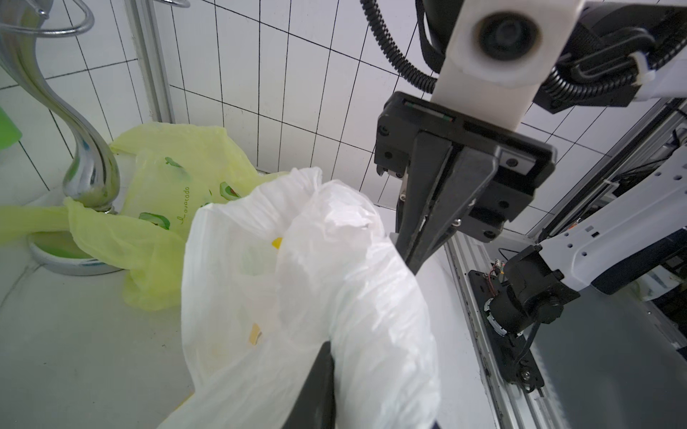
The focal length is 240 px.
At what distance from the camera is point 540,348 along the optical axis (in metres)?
0.430

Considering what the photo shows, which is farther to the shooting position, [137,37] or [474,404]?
[137,37]

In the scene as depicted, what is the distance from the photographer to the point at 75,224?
23.9cm

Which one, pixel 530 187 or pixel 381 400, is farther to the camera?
pixel 530 187

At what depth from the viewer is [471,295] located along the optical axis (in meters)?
0.461

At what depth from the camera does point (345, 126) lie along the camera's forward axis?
0.536 meters

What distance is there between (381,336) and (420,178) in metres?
0.081

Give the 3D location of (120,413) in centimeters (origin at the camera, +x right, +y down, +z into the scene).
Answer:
(-21.9, 17.3, 22.4)

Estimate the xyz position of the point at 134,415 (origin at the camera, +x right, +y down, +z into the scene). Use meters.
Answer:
(-0.208, 0.176, 0.225)

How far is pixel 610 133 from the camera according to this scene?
0.512m

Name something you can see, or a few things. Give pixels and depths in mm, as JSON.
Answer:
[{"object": "chrome stand", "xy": [87, 167], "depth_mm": 277}, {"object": "yellow-green bag", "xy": [164, 167], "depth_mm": 317}]

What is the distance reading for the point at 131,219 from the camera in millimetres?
261

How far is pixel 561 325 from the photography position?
1.584 feet

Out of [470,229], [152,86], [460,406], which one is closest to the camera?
[470,229]

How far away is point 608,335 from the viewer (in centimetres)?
50.4

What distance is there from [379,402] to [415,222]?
7.8 centimetres

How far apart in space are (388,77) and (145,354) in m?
0.534

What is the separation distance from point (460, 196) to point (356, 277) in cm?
7.1
